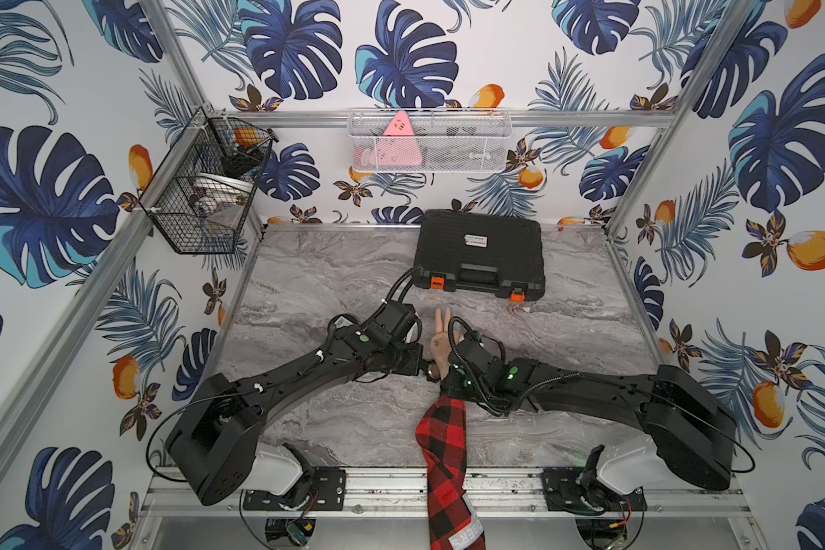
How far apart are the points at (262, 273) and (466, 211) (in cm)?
67.7
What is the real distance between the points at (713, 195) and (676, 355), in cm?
41.2
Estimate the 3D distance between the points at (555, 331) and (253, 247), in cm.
99.4
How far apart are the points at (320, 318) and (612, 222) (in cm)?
98.7
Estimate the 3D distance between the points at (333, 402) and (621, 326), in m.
0.786
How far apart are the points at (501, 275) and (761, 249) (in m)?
0.533
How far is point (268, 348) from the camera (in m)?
0.969
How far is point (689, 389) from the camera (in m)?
0.464
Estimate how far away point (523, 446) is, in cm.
81.8
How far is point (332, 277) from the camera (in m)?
1.116
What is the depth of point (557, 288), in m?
1.096
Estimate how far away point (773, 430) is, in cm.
68.5
